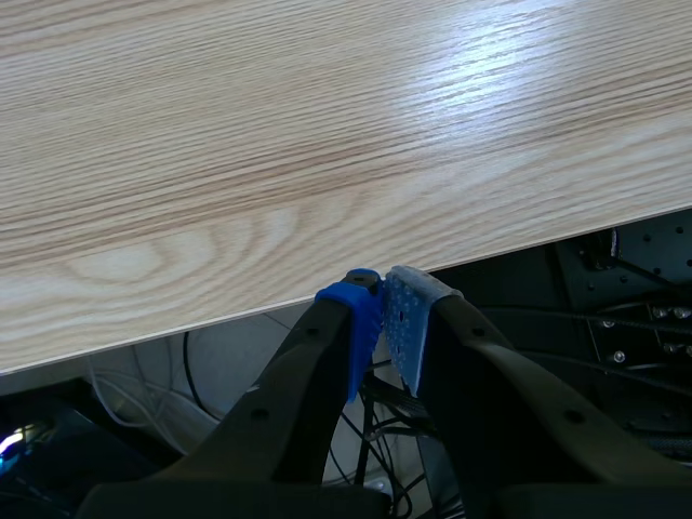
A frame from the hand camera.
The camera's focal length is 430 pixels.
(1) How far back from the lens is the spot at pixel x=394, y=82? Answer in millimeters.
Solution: I'd estimate 161 millimeters.
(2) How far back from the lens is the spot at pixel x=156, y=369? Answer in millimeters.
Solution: I'd estimate 907 millimeters.
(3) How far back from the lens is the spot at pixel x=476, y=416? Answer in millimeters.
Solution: I'd estimate 84 millimeters.
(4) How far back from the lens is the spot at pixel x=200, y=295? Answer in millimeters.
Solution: I'd estimate 155 millimeters.
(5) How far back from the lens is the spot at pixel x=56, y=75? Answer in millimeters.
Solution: I'd estimate 165 millimeters.
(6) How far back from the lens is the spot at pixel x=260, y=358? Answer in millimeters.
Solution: I'd estimate 904 millimeters.
